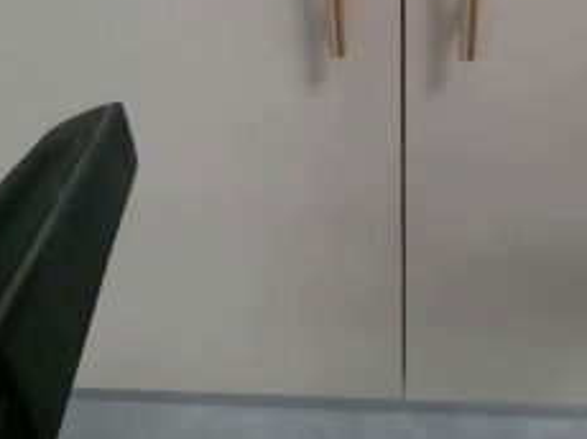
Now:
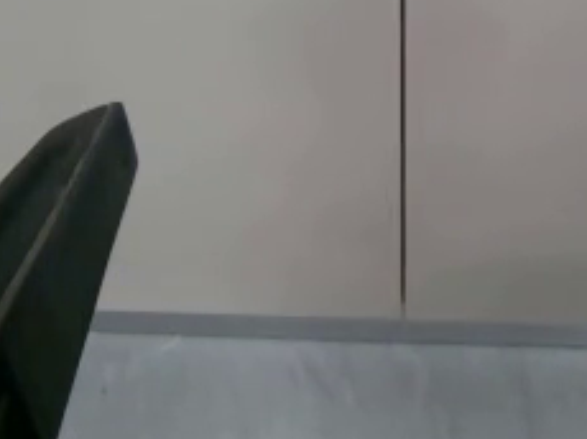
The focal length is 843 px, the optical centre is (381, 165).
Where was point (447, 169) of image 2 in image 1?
[443, 284]
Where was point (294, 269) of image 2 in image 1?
[308, 359]
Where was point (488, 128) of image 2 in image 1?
[478, 253]
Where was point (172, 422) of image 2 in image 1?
out of view
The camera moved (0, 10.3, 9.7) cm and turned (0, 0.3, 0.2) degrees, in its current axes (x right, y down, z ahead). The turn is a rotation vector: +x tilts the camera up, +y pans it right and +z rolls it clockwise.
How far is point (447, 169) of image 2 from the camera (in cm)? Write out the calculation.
Same point in image 1: (443, 284)
Lens distortion: small
Without the rotation = (443, 284) rotated by (0, -0.3, -0.2) degrees = (439, 284)
Parallax in y = 284 - 169 = 115 px
Pixels from centre = 284 - 165 = 119 px
Depth = (focal length * move down - pixels from centre * move ahead) / parallax = (843 * 10.3 - 119 * 9.7) / 115 = (8682.9 - 1154.3) / 115 = 7528.6 / 115 = 65.5 cm
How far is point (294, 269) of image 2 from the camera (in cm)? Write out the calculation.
Same point in image 1: (308, 359)
Lens distortion: small
Without the rotation = (308, 359) rotated by (0, -0.3, -0.2) degrees = (304, 359)
Parallax in y = 359 - 269 = 90 px
Pixels from centre = 359 - 165 = 194 px
Depth = (focal length * move down - pixels from centre * move ahead) / parallax = (843 * 10.3 - 194 * 9.7) / 90 = (8682.9 - 1881.8) / 90 = 6801.1 / 90 = 75.6 cm
